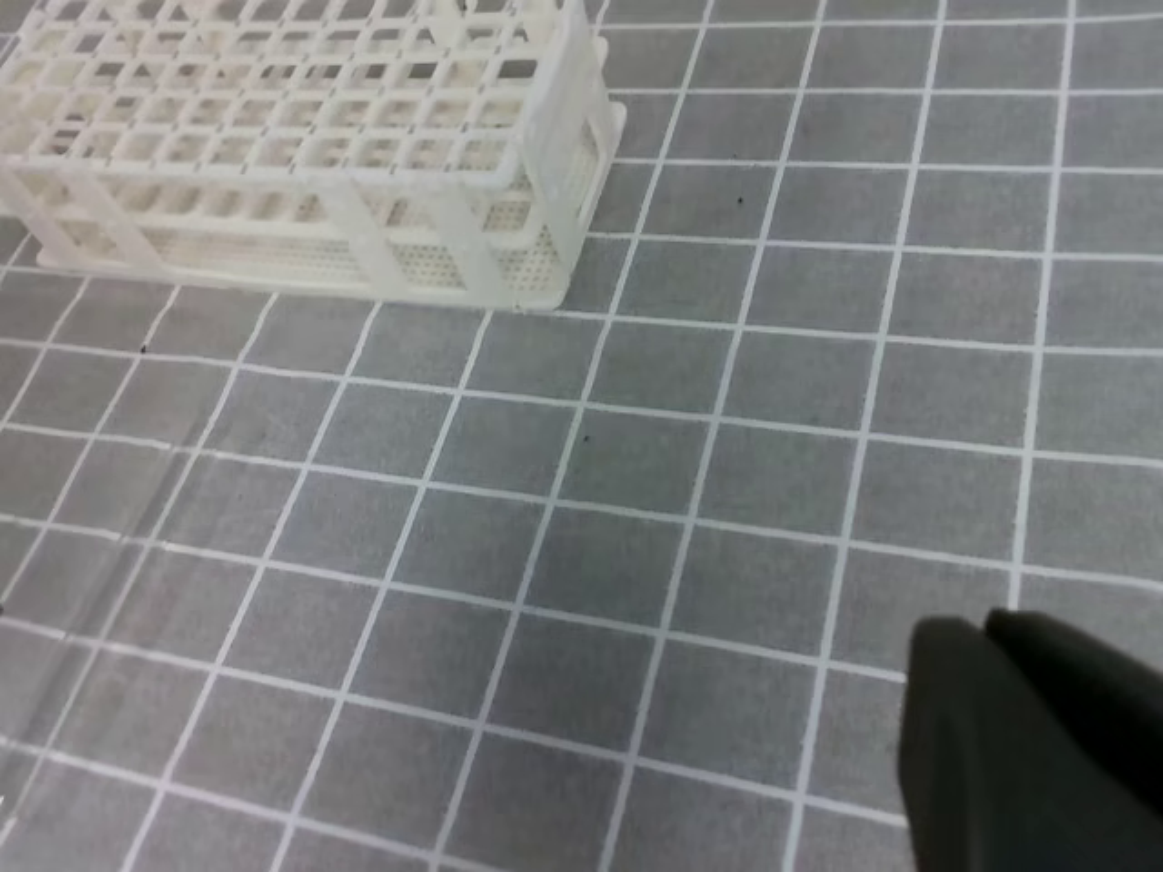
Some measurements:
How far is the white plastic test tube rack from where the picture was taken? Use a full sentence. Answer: From the viewpoint of this photo, the white plastic test tube rack is 0.368 meters away.
